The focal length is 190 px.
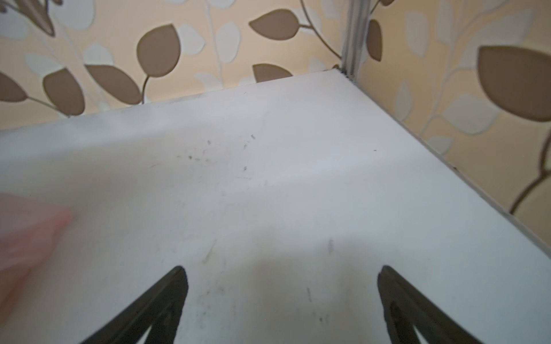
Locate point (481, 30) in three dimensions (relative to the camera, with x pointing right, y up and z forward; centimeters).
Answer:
(23.6, 15.1, 22.6)

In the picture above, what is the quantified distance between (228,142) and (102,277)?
197 millimetres

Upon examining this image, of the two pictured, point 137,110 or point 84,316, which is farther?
point 137,110

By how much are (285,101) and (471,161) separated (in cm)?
29.7

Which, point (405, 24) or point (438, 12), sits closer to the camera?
point (438, 12)

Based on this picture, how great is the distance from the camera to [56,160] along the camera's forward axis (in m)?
0.297

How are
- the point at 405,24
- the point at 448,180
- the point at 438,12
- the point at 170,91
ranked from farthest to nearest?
the point at 170,91
the point at 405,24
the point at 438,12
the point at 448,180

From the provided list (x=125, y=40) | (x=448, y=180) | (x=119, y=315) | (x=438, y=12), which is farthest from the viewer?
(x=125, y=40)

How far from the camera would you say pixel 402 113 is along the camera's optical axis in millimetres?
364

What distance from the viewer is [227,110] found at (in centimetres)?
36.9

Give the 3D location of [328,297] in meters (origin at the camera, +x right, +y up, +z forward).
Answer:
(0.037, -0.095, 0.149)

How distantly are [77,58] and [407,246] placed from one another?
2.033 feet

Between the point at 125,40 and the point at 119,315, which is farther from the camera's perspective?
the point at 125,40

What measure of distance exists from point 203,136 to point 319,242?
240 millimetres

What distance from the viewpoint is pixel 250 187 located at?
0.233m

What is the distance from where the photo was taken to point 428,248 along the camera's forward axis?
0.169 meters

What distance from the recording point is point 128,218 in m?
0.216

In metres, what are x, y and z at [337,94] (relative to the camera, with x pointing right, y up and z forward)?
(0.112, 0.134, 0.380)

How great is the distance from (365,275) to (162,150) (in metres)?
0.310

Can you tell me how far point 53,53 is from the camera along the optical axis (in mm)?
370

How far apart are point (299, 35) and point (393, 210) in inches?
16.00

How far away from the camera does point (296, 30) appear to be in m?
0.428

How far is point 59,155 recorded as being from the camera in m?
0.306
